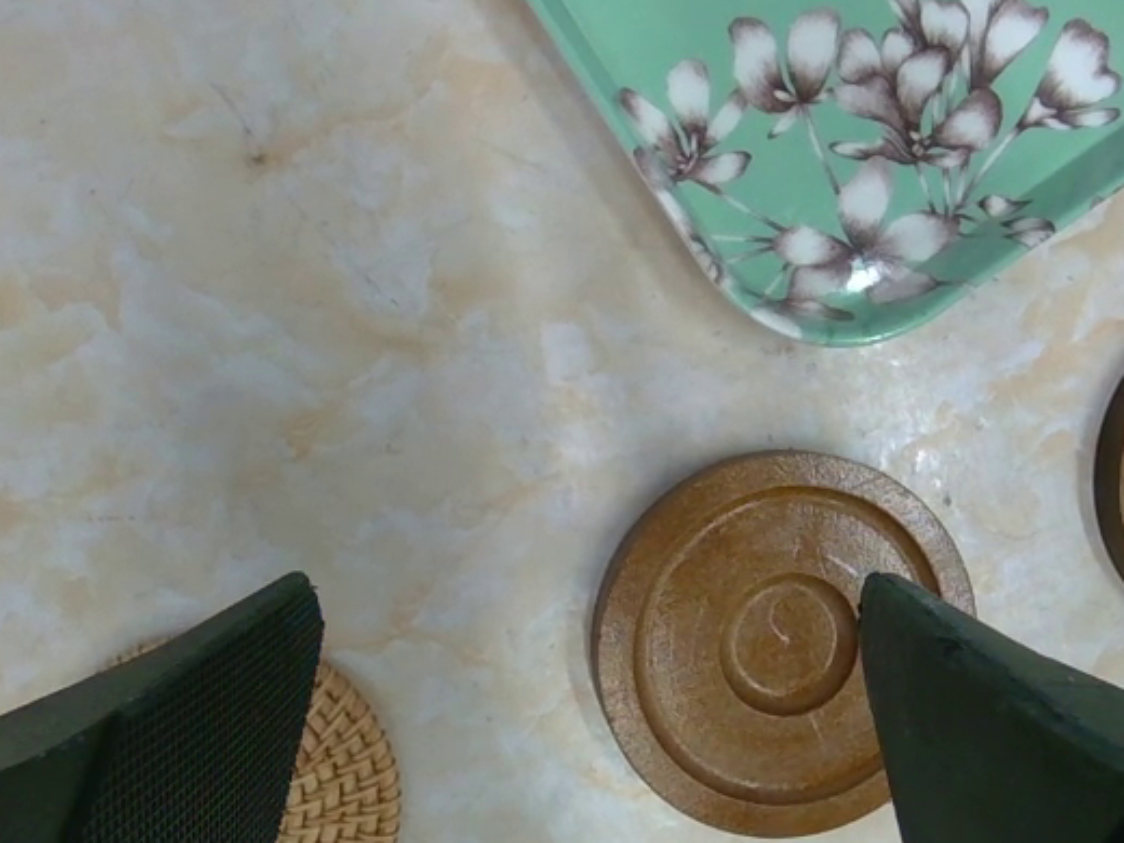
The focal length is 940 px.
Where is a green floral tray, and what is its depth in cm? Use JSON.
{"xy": [874, 119], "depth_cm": 25.5}
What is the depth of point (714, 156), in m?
0.251
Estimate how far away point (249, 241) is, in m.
0.244
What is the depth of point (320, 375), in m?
0.249
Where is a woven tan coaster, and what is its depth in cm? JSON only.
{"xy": [340, 824], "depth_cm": 25.6}
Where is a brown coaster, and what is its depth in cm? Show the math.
Location: (729, 671)
Edge pixels: (689, 813), (848, 460)
Size in pixels = √((848 - 689)² + (813 - 460)²) = 387 px
Real size ≈ 10.7 cm
Depth = focal length · real size / size in pixels = 940 · 10.7 / 387 = 26.0 cm
